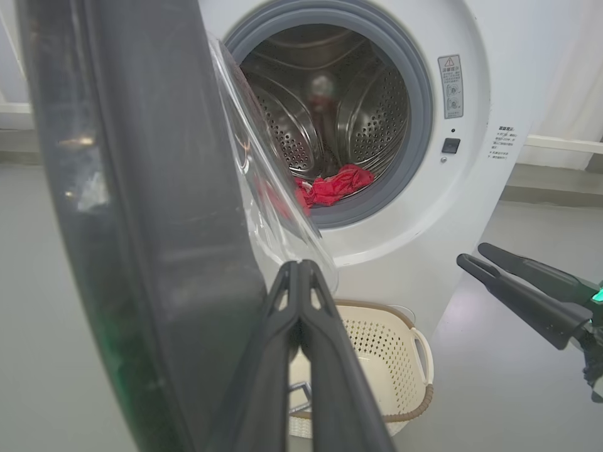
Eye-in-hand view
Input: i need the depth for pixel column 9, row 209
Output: 105.4 cm
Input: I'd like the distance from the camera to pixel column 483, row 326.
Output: 72.9 cm
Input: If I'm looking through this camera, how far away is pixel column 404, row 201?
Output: 50.0 cm
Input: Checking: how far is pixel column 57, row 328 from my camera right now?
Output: 68.7 cm
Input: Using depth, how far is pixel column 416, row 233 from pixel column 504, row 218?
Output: 82.8 cm
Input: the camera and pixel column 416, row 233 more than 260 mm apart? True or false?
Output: true
